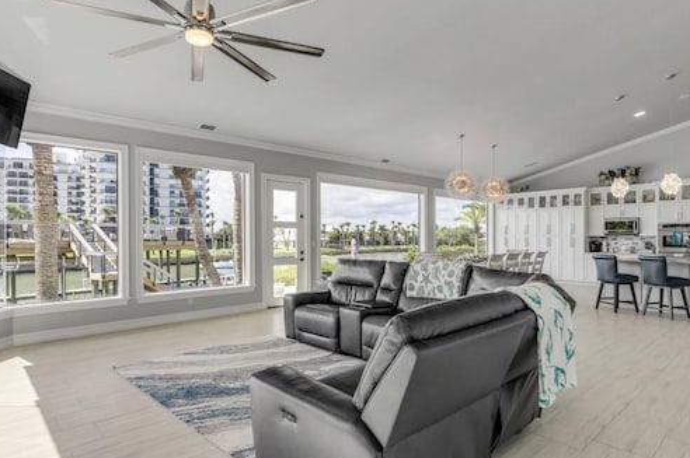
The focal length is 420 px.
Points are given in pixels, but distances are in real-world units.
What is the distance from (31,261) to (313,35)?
4.03 metres

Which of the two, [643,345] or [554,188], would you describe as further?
[554,188]

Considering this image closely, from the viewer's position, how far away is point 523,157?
9.04 metres

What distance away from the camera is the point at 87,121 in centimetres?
492

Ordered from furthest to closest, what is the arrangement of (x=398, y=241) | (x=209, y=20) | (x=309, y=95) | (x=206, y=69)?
(x=398, y=241), (x=309, y=95), (x=206, y=69), (x=209, y=20)

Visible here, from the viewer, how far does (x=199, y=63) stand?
2.96 metres

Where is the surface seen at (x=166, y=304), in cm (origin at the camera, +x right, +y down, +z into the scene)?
(-243, 103, 558)

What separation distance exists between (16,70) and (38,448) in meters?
3.43

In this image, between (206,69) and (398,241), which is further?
(398,241)

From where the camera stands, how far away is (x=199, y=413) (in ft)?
9.31

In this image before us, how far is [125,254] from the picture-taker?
5.25 meters

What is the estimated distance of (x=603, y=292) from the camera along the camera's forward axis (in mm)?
8180

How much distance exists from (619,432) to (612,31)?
12.9ft

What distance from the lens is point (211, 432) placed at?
2592 millimetres

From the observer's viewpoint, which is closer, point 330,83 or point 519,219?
point 330,83

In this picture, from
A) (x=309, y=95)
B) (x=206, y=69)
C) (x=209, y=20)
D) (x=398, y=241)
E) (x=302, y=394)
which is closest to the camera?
(x=302, y=394)

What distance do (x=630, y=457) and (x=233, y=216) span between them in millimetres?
5450

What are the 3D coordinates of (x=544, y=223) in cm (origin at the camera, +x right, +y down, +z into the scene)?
(434, -11, 958)

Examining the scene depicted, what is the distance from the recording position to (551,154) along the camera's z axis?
910cm

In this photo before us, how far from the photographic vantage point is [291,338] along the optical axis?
4737 mm

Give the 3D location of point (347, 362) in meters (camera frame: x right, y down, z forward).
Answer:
(0.01, 1.26, 3.99)

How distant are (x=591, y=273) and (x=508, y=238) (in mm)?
1887

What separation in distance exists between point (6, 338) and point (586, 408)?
18.0ft
